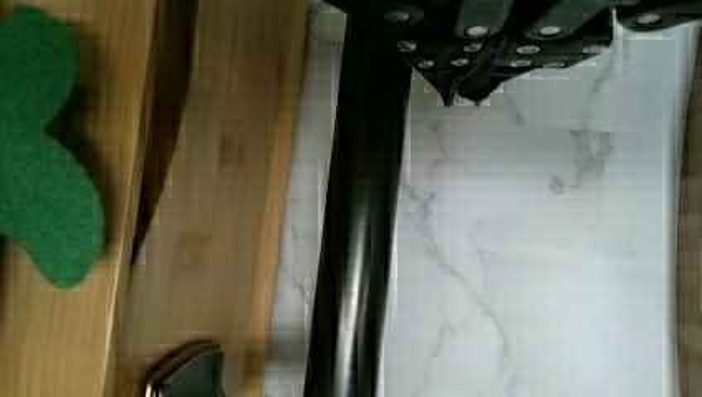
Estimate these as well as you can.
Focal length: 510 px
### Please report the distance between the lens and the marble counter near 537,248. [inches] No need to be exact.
Estimated at 9 inches.

